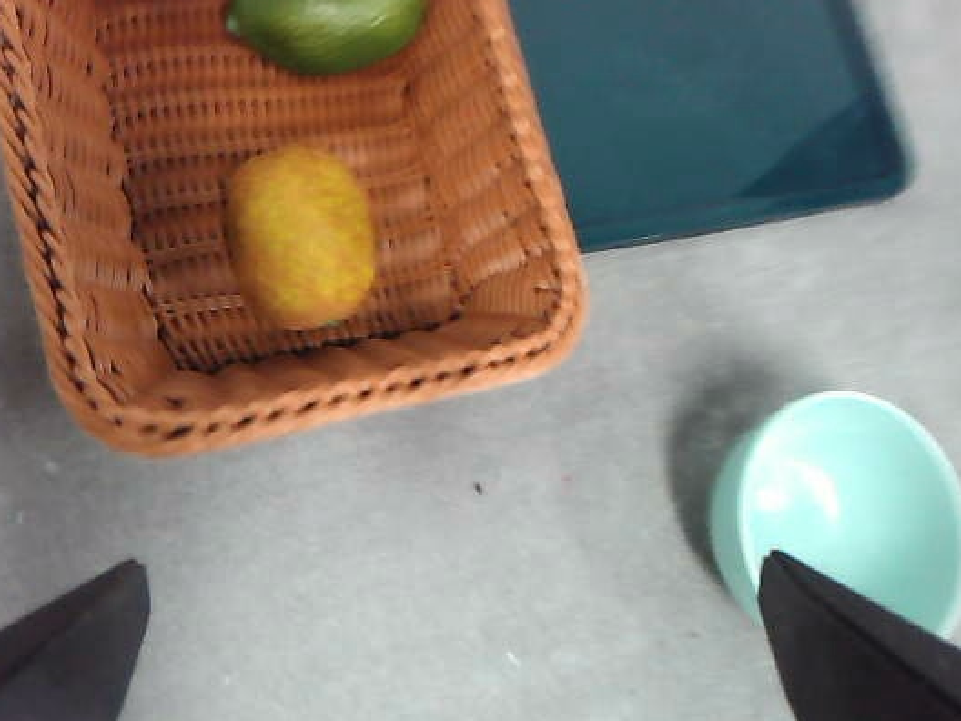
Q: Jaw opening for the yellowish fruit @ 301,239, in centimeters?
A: 5.4
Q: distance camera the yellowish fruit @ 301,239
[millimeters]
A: 305
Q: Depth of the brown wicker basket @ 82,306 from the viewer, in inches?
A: 10.8
